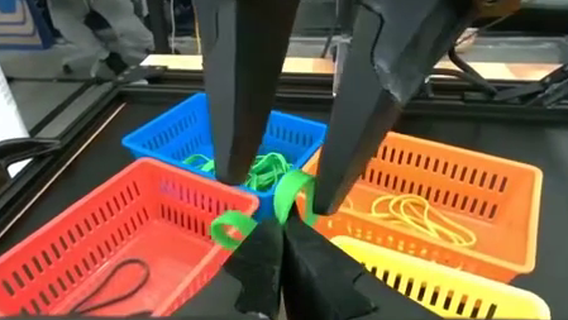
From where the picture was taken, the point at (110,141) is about 45.5 centimeters away.
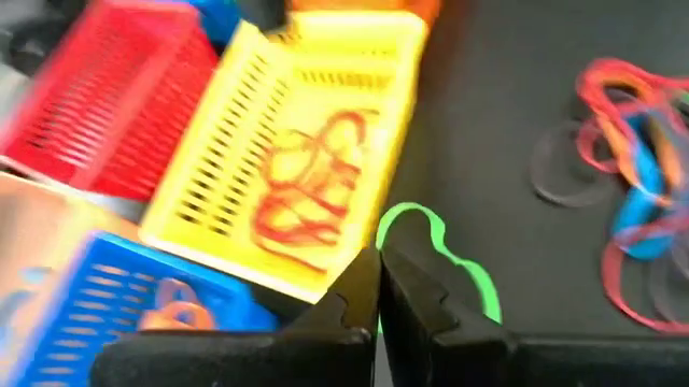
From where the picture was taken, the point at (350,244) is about 14.6 centimeters away.
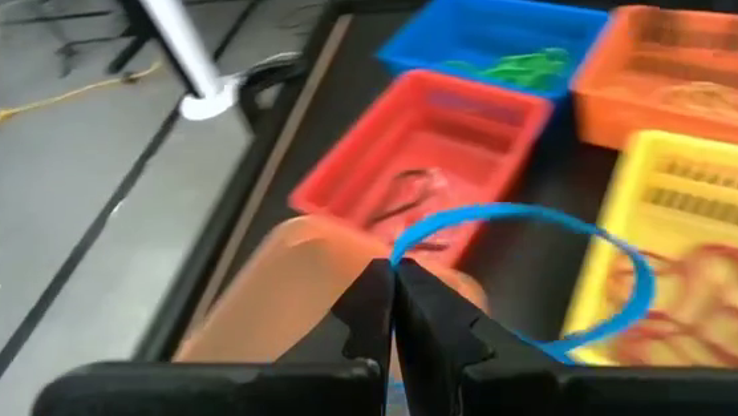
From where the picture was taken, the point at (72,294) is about 142.4 centimeters away.
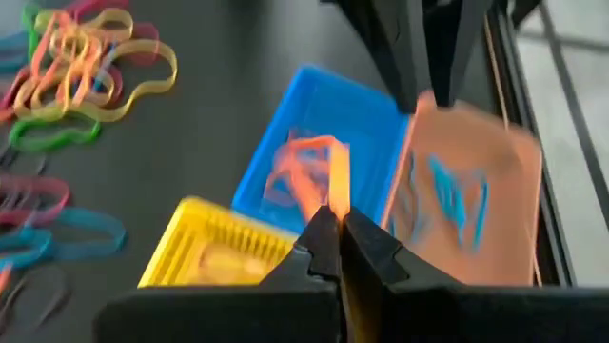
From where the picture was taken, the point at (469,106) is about 38.2 centimeters away.
